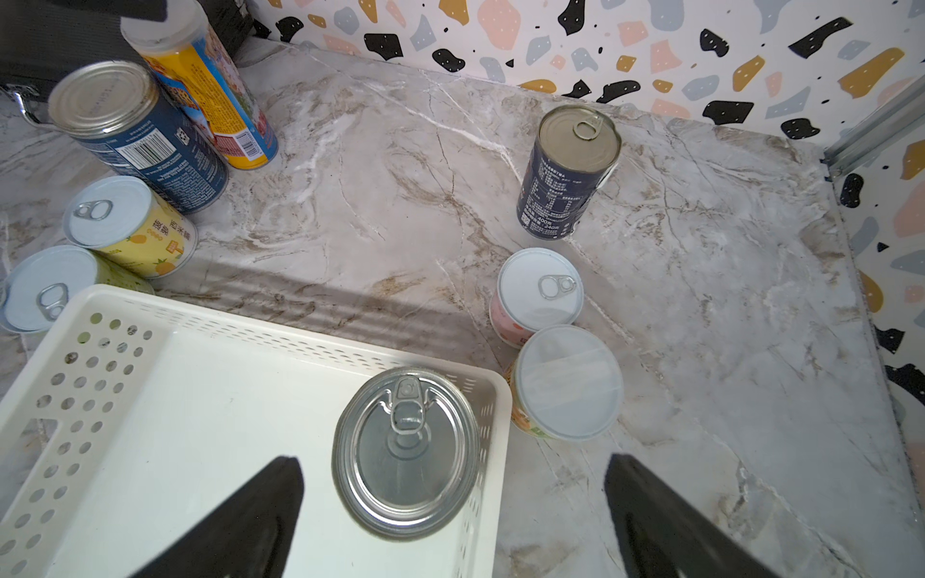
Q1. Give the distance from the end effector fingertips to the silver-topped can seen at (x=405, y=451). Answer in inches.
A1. 4.2

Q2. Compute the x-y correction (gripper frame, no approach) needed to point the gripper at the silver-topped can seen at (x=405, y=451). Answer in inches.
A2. 1.2 to the left, then 3.0 down

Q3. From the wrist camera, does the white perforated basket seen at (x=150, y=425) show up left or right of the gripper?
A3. left

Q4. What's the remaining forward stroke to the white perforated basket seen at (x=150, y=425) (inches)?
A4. 5.5

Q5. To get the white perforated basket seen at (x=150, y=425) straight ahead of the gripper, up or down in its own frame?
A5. down

